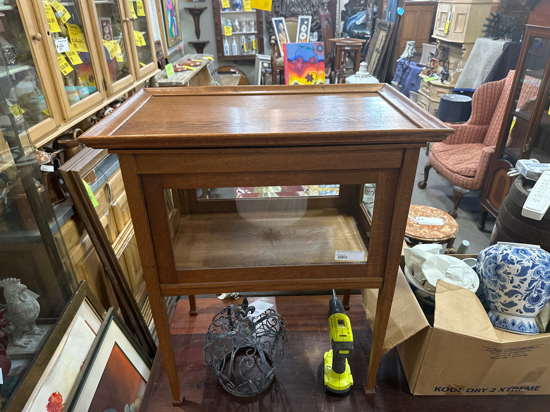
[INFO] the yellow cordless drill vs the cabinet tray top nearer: the cabinet tray top
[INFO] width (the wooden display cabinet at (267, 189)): 68 cm
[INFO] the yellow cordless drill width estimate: 7 cm
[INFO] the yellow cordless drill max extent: 25 cm
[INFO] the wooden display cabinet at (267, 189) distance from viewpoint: 99 cm
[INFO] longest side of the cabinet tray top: 71 cm
